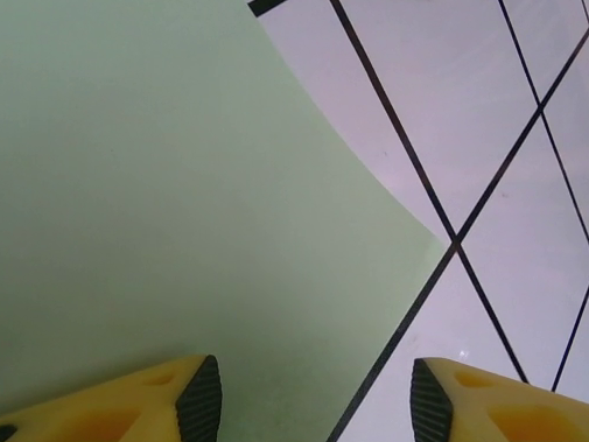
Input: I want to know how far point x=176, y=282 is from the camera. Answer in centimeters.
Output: The depth is 9.8cm.
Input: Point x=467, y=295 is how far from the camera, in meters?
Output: Its depth is about 0.167m.
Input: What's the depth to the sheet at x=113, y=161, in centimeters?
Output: Its depth is about 9.1cm.
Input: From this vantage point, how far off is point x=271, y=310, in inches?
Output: It's 4.4in away.
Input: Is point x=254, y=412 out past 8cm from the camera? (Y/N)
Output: Y
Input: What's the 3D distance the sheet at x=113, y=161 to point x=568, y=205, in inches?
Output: I'd say 8.8in.
